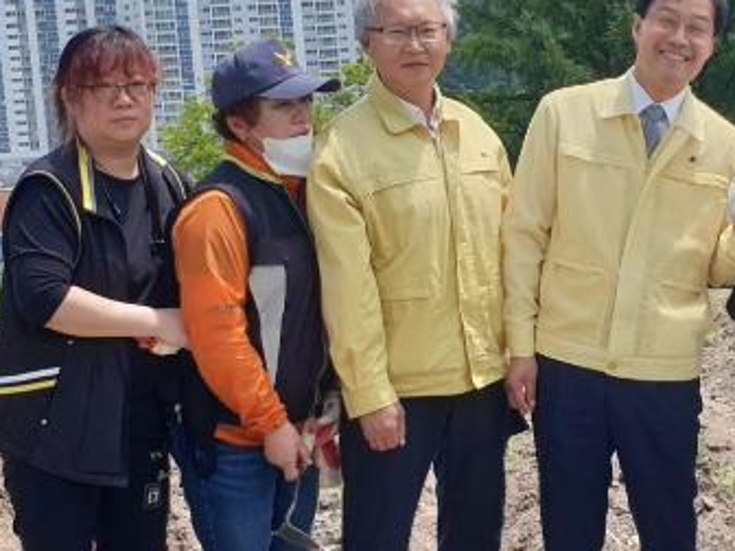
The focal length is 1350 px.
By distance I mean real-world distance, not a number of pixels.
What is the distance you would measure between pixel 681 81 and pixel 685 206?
0.87ft

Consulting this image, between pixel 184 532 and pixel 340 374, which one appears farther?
pixel 184 532

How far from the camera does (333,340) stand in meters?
2.81

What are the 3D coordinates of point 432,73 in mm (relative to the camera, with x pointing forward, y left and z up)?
(2858, -139, 423)

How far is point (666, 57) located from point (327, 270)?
2.75 feet

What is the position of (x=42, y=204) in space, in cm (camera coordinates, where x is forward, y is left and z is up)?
(276, 62, 14)

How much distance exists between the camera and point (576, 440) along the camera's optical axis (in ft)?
9.43

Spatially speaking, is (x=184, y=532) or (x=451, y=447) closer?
(x=451, y=447)

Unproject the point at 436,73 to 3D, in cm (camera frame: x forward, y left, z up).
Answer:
(286, -15, 42)

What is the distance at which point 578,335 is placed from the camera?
2846 mm

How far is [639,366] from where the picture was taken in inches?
110

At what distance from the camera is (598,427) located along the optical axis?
2.86m

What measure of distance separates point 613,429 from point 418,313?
0.49 metres

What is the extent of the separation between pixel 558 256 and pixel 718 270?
36 cm

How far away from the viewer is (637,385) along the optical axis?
2.82m

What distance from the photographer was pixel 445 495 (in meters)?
2.98

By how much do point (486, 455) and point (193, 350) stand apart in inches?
26.3

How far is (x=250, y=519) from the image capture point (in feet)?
9.50

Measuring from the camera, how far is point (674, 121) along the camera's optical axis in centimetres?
285

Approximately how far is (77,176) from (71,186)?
0.09 ft
